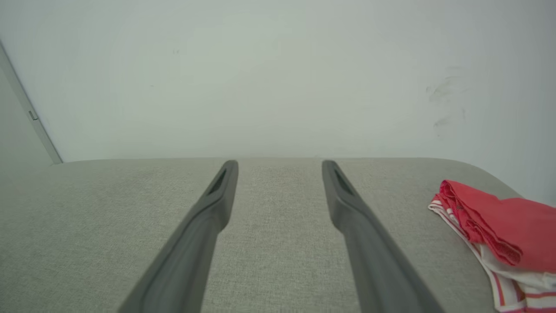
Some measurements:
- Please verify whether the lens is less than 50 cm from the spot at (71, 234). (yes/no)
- yes
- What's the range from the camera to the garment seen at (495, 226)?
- Roughly 21.0 cm.
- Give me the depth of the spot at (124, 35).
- Estimated at 60.8 cm.
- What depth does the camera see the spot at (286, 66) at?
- 57.8 cm or so.
